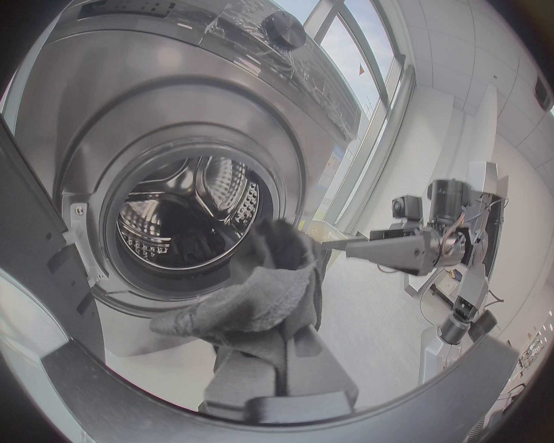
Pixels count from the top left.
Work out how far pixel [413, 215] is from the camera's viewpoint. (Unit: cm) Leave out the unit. 13.7
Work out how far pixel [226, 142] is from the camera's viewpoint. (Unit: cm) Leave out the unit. 17.3
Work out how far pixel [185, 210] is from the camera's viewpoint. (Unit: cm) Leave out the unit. 46.8
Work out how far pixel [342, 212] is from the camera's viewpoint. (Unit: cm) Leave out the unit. 205.0
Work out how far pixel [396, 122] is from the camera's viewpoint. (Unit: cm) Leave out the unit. 146.7
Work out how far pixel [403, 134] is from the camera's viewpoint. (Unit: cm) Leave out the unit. 153.9
